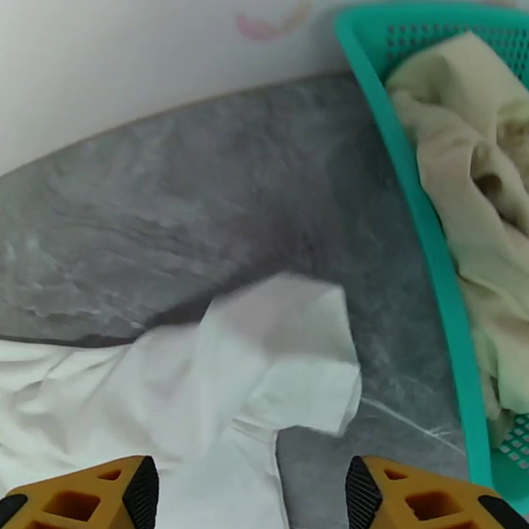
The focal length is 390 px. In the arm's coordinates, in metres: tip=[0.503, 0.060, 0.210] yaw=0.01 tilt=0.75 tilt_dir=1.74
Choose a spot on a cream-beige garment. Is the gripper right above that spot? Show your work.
Cream-beige garment: at (507, 230)
Going straight down, the gripper lands at: (292, 417)
Gap right in the picture ≈ 0.110 m
Gap up in the picture ≈ 0.085 m
Picture right, in the arm's axes = (cos(yaw), sin(yaw)) = (cos(0.01), sin(0.01)) = (1.000, 0.010)
Picture up, in the arm's axes = (-sin(yaw), cos(yaw)) = (-0.010, 1.000)
Move = gap right × picture right + gap up × picture up = 0.110 × (1.000, 0.010) + 0.085 × (-0.010, 1.000) = (0.109, 0.086) m
Goal = tip + move = (0.503, 0.060) + (0.109, 0.086) = (0.612, 0.146) m
Length of the move = √(0.109² + 0.086²) = 0.139 m
Lined up (within 0.02 m)? 0.139 ≥ 0.02, so no
